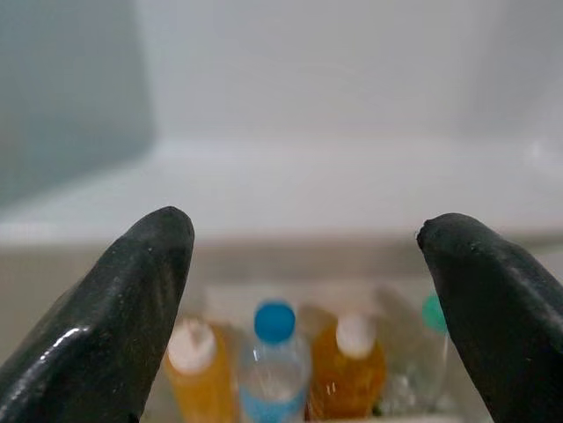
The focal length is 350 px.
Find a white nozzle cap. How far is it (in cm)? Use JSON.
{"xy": [192, 345], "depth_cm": 26.5}
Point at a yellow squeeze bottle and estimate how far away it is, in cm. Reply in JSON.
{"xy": [348, 363], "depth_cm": 26.7}
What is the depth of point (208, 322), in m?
0.267
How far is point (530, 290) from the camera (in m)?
0.063
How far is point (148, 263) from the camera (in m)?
0.069
